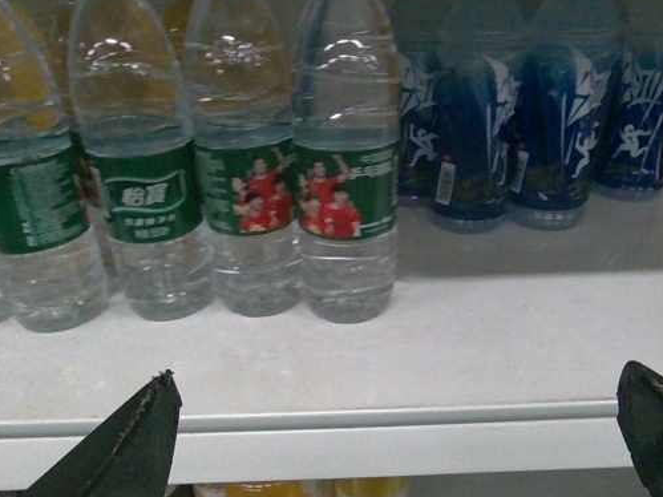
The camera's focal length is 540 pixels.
the blue-labelled bottles located at 534,120 lateral offset: right 146 millimeters
